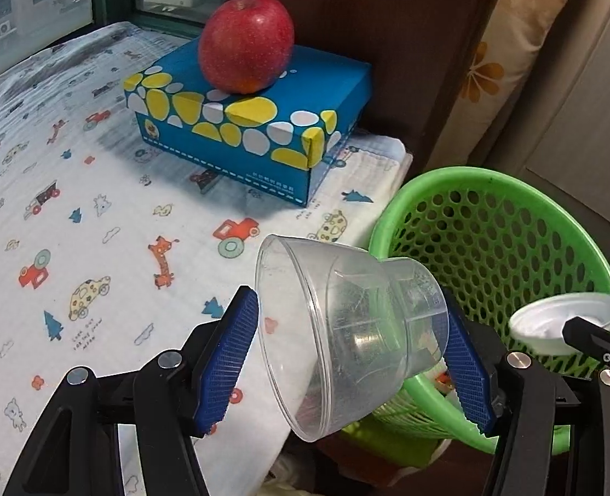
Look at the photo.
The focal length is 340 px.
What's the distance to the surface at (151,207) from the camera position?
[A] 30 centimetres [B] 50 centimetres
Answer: [A] 30 centimetres
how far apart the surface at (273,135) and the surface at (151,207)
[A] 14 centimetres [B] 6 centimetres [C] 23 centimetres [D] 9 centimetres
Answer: [A] 14 centimetres
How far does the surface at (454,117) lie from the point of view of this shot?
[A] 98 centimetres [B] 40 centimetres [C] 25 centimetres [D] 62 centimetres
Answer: [D] 62 centimetres
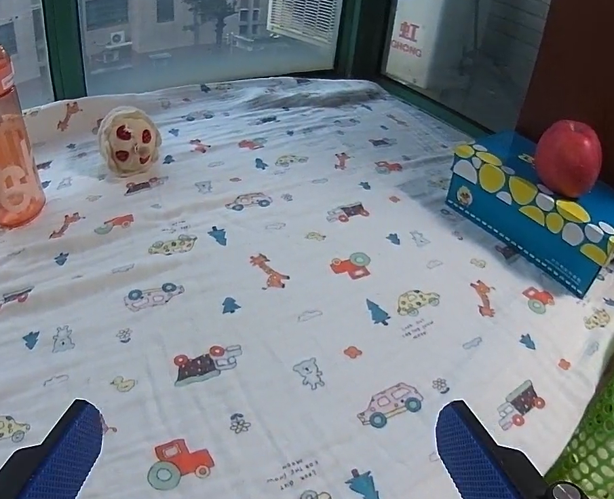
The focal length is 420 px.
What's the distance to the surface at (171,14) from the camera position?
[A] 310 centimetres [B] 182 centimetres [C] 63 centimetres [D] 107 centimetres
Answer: [C] 63 centimetres
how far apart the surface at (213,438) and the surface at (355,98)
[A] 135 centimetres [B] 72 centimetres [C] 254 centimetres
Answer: [B] 72 centimetres
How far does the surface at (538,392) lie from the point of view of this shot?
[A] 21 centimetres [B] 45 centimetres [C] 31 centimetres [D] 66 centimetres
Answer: [C] 31 centimetres
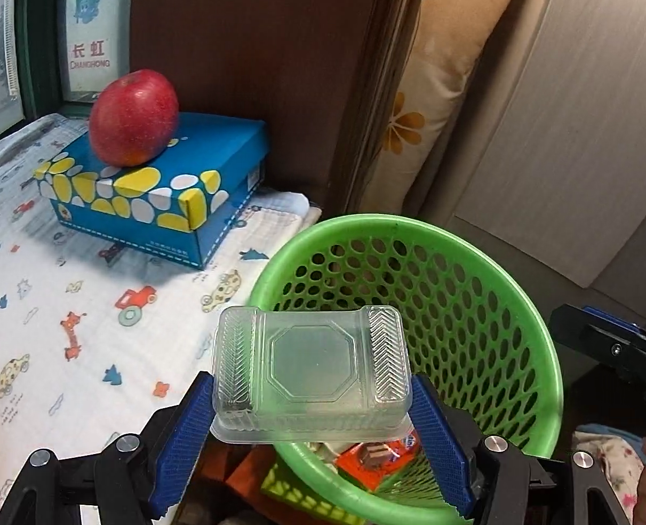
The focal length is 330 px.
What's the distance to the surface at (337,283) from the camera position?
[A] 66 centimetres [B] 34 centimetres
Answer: [B] 34 centimetres
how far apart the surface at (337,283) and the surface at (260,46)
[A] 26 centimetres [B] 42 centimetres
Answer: [A] 26 centimetres
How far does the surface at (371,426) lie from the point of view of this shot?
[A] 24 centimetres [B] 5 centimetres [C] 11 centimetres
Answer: [C] 11 centimetres
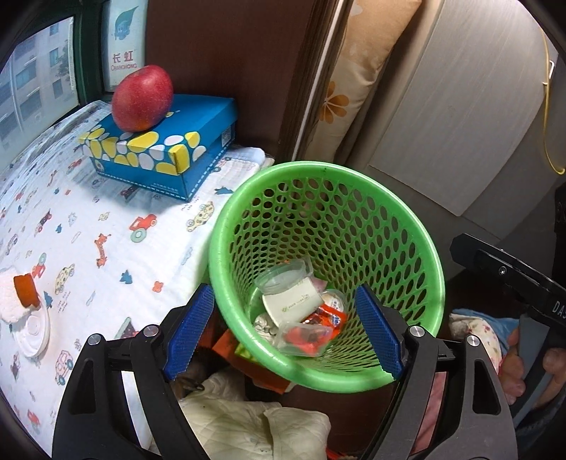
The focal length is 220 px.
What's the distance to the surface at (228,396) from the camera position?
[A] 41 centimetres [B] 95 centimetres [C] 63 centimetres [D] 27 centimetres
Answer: [A] 41 centimetres
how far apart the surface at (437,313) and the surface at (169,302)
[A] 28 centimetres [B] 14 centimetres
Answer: [A] 28 centimetres
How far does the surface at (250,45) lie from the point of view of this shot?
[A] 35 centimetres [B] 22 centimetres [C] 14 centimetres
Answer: [B] 22 centimetres
